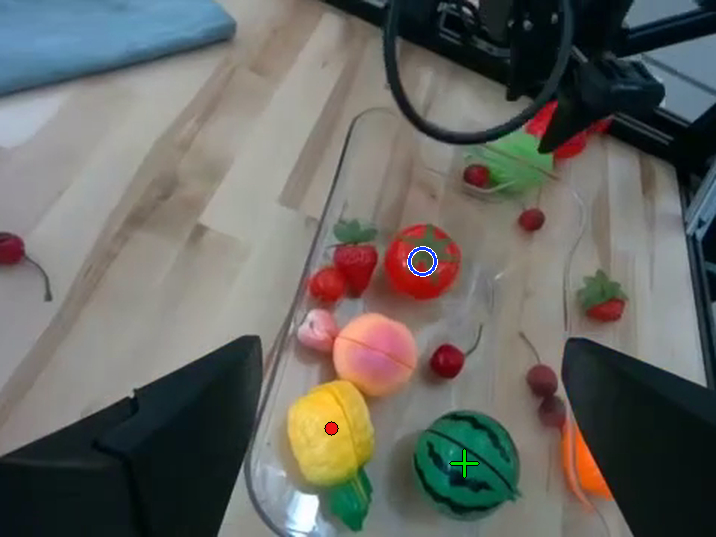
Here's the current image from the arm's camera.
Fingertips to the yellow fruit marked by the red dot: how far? 16.9 centimeters away.
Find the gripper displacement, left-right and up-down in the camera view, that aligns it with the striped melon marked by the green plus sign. Roughly 4.1 centimeters right and 13.4 centimeters down.
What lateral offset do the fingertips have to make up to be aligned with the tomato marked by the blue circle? Estimate: 2.5 centimeters right.
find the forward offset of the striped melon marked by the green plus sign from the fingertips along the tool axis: 11.8 centimeters or so.
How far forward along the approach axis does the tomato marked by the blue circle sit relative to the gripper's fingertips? 22.3 centimeters along the approach axis.
